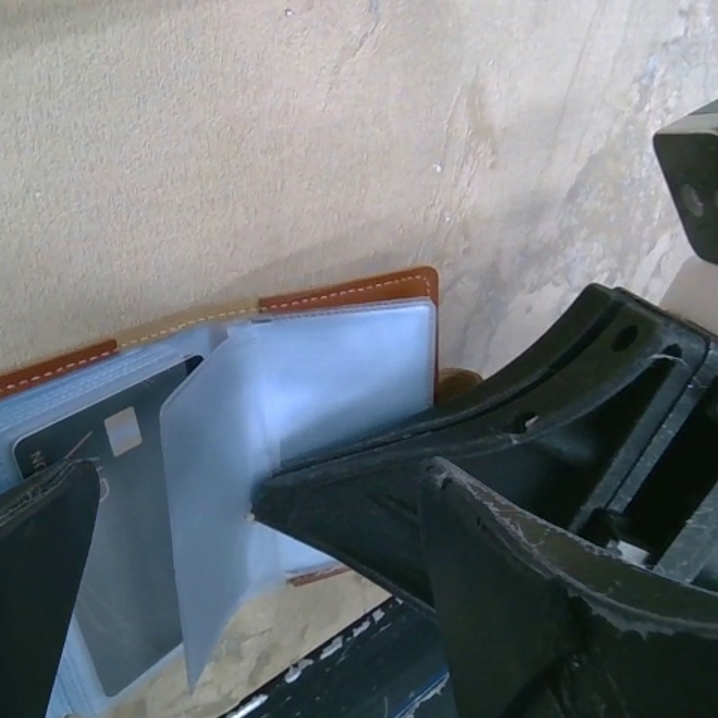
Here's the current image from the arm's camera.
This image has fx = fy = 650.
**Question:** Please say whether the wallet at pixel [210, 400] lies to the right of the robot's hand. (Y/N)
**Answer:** N

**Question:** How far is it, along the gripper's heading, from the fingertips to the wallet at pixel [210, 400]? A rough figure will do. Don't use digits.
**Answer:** three centimetres

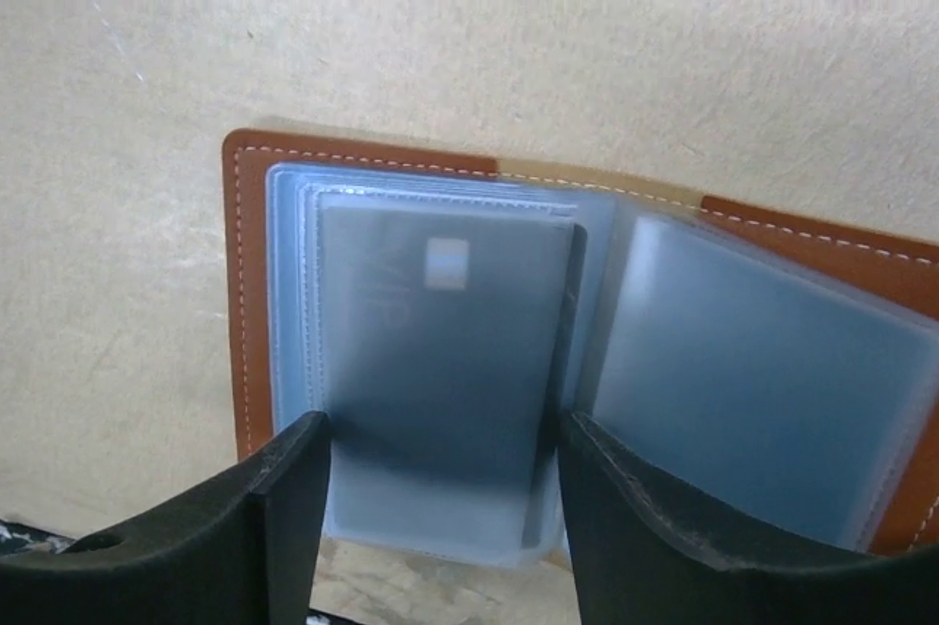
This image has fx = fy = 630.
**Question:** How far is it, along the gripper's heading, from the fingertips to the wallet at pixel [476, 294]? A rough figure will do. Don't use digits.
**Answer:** two centimetres

